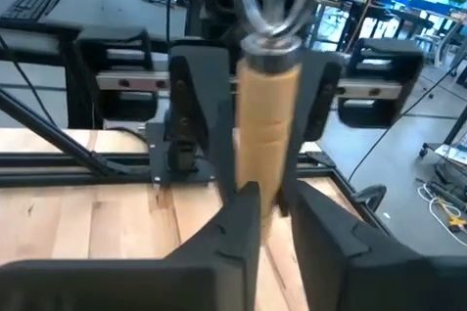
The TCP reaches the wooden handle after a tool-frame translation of 0.005 m to the left, 0.037 m up and 0.008 m back.
